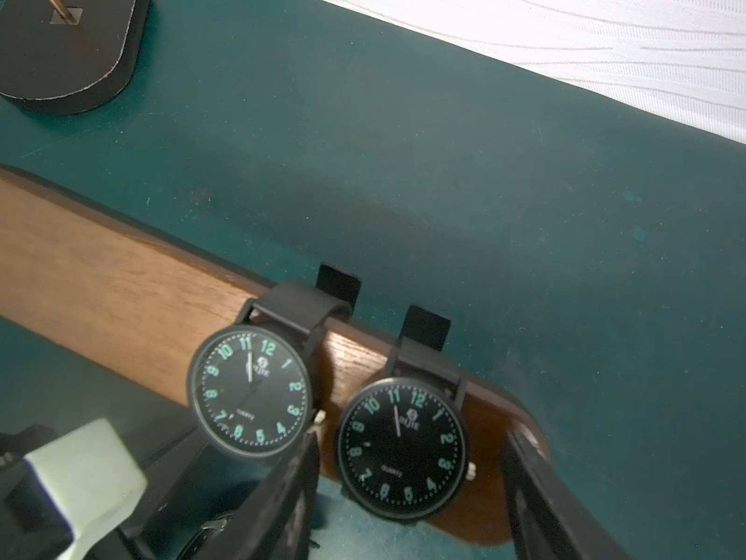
Question: What side-to-side motion aligns the claw with the stand seen at [94, 272]? Give it in millimetres.
Answer: 109 millimeters left

Question: In the gripper's frame of reference, is the stand seen at [94, 272] up or down from the jaws' axis, and how much? Give it in millimetres.
Answer: 40 millimeters up

Question: Please report the up or down distance, in the wrist camera image, between the gripper's pointing line and the watch seen at [403, 450]. Give it in millimetres.
Answer: 3 millimeters up

Question: Would the stand seen at [94, 272] remain out ahead of the end effector after it moves 17 millimeters forward? Write 1 for yes and 0 for no.
Answer: 1

